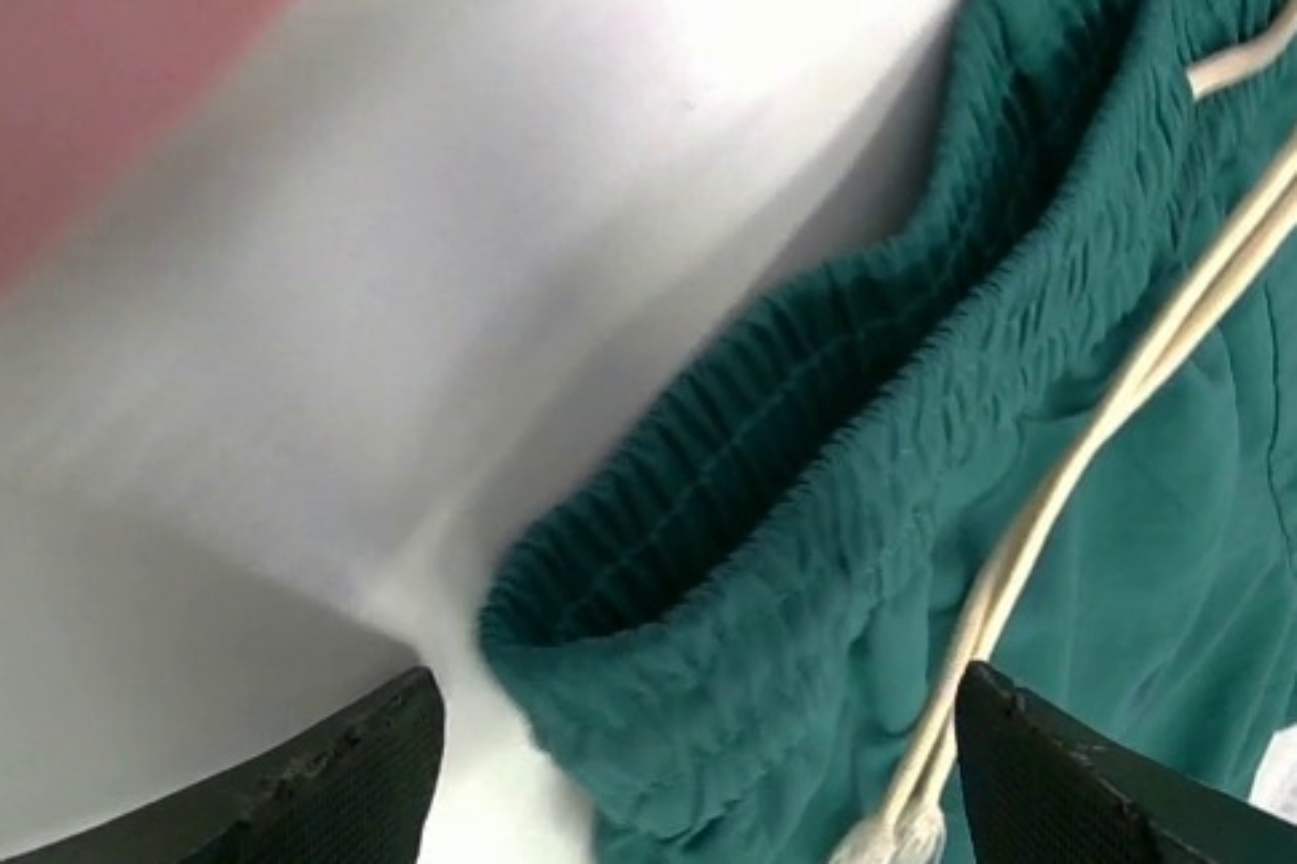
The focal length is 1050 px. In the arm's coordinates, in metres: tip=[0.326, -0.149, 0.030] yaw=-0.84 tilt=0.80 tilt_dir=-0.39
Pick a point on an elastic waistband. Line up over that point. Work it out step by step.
Elastic waistband: pixel (718, 637)
Where the gripper would land: (677, 680)
Gap right in the image ≈ 0.003 m
Gap up in the image ≈ 0.008 m
Image right, in the arm's axes = (cos(yaw), sin(yaw)) = (cos(-0.84), sin(-0.84)) = (0.667, -0.745)
Image up, in the arm's axes = (-sin(yaw), cos(yaw)) = (0.745, 0.667)
Move = gap right * image right + gap up * image up = 0.003 * (0.667, -0.745) + 0.008 * (0.745, 0.667) = (0.008, 0.003) m
Goal = tip + move = (0.326, -0.149) + (0.008, 0.003) = (0.334, -0.146) m
Distance to move = sqrt(0.008^2 + 0.003^2) = 0.009 m
Lined up to begin with (within 0.02 m)? 0.009 < 0.02, so yes
